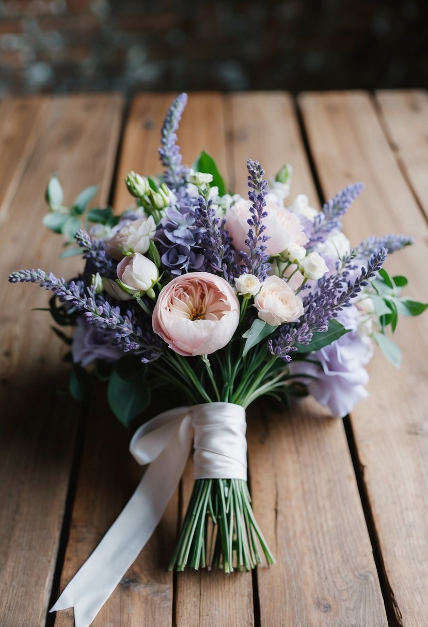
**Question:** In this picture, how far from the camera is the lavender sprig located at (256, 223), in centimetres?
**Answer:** Looks like 69.8 centimetres.

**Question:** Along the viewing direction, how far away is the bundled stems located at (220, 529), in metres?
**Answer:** Depth: 0.746 metres.

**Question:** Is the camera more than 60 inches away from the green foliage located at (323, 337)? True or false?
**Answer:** false

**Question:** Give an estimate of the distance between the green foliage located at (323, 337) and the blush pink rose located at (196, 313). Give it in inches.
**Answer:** Around 4.7 inches, point to point.

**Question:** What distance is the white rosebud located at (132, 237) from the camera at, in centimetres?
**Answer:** Around 73.3 centimetres.

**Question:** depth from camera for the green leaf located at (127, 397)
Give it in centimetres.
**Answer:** Estimated at 79.4 centimetres.

